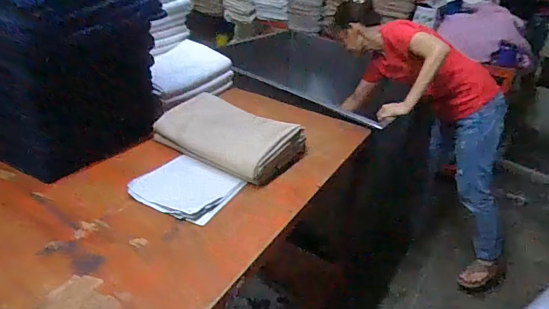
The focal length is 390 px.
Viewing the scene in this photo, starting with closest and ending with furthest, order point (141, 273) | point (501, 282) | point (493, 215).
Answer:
point (141, 273) < point (493, 215) < point (501, 282)

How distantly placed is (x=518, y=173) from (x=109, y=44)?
2.215m

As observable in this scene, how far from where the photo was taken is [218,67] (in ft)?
5.107

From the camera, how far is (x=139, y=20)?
1.061 metres

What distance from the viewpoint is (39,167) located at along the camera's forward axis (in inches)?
40.31

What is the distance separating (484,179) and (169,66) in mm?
1334

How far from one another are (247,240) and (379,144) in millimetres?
1106

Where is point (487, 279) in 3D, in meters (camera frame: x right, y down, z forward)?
(0.976, 0.570, 1.771)

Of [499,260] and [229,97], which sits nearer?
[229,97]

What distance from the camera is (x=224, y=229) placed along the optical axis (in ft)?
2.936

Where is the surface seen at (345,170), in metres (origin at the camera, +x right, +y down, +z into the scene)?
(0.324, 0.072, 1.766)

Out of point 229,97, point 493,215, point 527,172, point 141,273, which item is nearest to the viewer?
point 141,273

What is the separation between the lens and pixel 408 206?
72.17 inches

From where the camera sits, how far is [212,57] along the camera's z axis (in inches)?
62.07

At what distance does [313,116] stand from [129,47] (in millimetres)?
659

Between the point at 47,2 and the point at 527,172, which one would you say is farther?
the point at 527,172

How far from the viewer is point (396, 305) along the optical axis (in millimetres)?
1702

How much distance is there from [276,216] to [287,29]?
2007 millimetres

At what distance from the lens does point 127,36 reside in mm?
1055

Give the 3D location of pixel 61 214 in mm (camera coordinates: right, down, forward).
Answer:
(-503, 141, 914)

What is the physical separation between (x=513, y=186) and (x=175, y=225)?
2084 millimetres

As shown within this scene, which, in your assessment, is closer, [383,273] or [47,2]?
[47,2]

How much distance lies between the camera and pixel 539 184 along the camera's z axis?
2.149 meters
